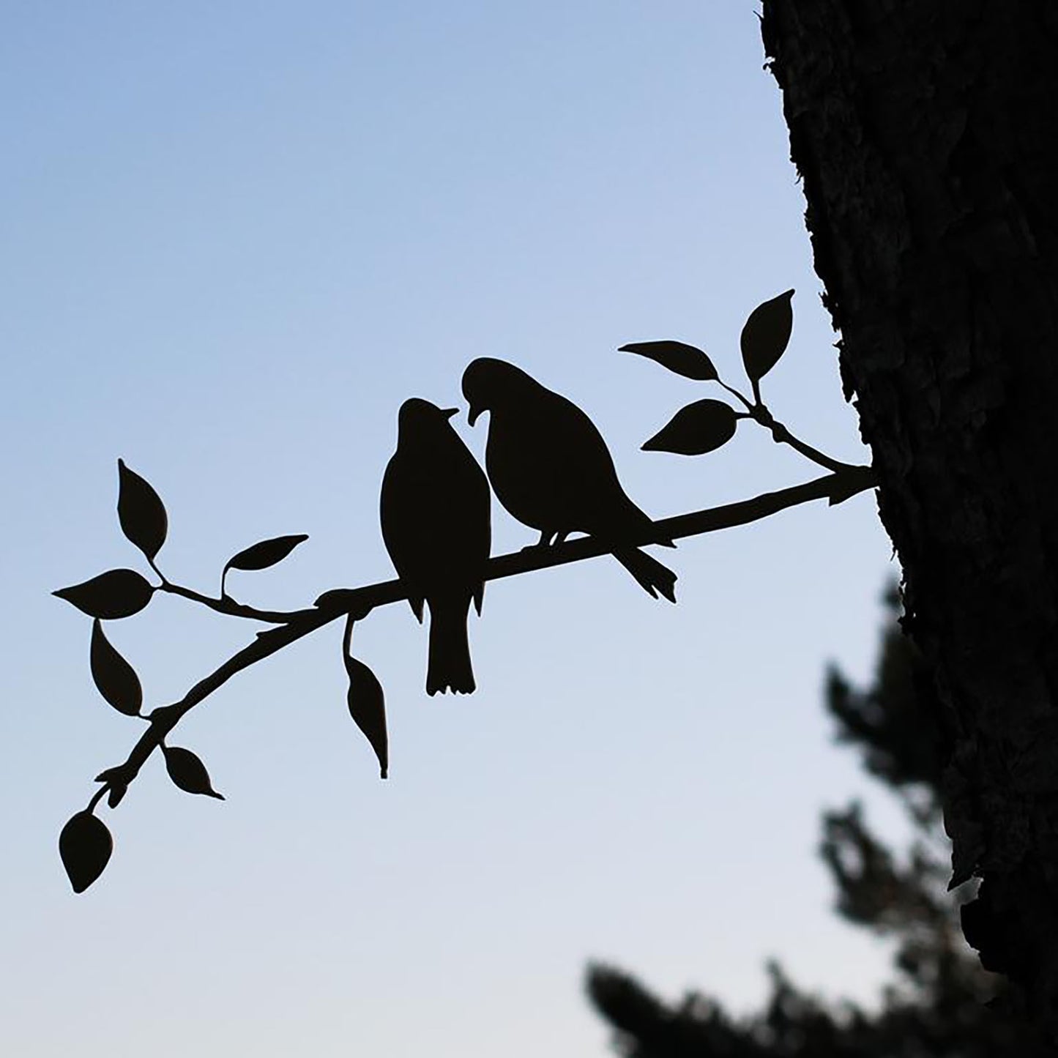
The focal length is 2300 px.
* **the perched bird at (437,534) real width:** 4.0 cm
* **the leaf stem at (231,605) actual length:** 5.1 cm
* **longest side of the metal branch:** 29.7 cm
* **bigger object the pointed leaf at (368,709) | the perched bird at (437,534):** The perched bird
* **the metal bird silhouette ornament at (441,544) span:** 32.1 cm
